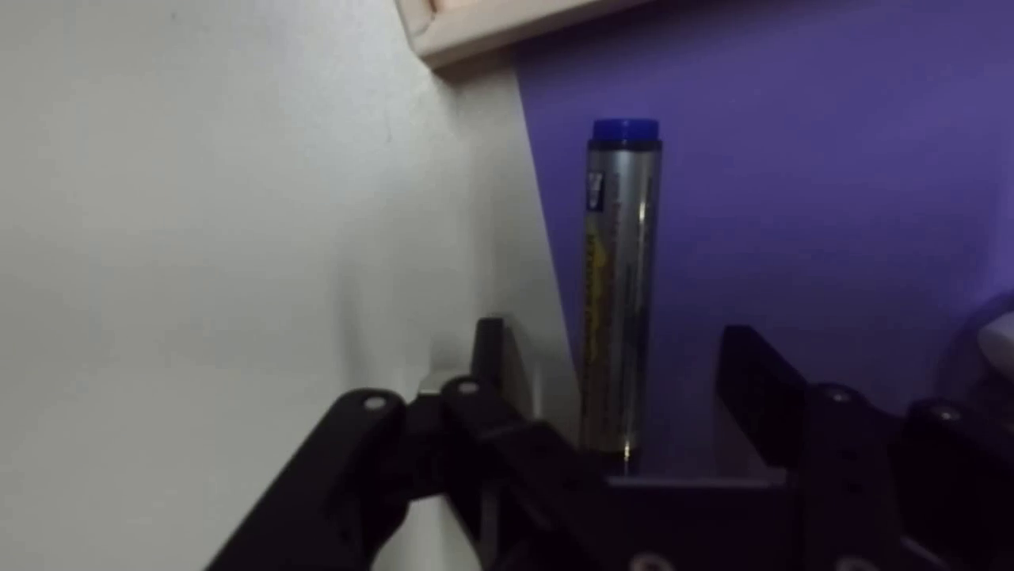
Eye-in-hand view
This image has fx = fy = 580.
how far away is the marker from the camera in this shot

150 mm

What's the range from the camera to the purple mat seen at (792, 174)?

163 mm

What length does the marker have?

89 mm

